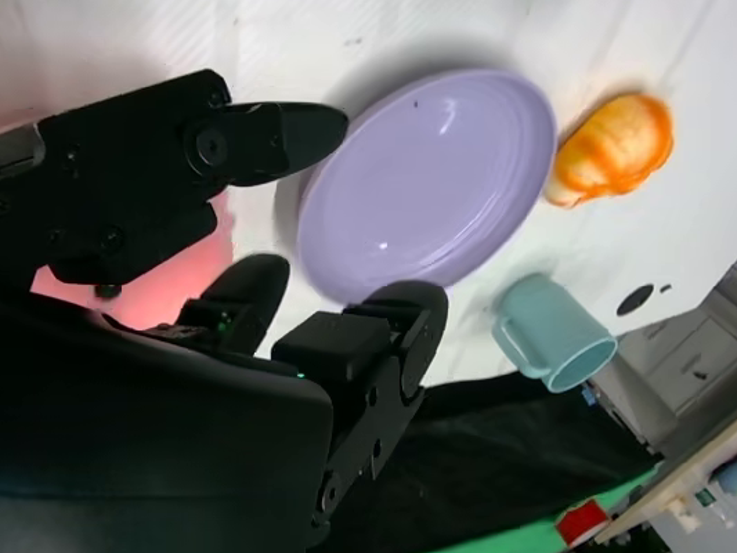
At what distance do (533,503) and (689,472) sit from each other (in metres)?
1.37

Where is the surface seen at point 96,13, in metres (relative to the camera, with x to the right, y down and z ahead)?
(-0.117, -0.114, 0.227)

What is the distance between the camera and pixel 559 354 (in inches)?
19.15

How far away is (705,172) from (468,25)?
1.211 ft

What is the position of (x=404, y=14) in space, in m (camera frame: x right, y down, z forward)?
(0.020, -0.143, 0.295)

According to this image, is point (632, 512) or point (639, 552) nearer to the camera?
point (632, 512)

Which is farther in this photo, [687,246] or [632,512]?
[632,512]

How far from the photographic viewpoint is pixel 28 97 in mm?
237

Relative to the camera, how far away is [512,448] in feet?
3.37

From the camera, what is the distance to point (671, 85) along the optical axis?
1.417 ft

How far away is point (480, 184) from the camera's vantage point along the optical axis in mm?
409

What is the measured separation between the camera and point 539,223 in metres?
0.49

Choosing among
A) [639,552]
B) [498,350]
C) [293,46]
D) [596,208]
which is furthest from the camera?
[639,552]

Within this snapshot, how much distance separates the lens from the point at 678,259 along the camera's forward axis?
67.9cm

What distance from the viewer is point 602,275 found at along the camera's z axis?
0.62 meters

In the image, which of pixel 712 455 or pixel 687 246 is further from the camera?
pixel 712 455

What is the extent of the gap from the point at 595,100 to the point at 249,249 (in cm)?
27.5

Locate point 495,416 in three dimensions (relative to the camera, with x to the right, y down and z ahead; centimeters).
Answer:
(24.4, 27.0, 106.1)

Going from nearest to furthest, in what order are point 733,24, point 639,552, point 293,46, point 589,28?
point 293,46 → point 589,28 → point 733,24 → point 639,552

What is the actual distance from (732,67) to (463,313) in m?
0.30

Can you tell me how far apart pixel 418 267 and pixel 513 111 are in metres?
0.14

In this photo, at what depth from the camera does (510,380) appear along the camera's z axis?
1127 mm

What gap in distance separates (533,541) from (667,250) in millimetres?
689
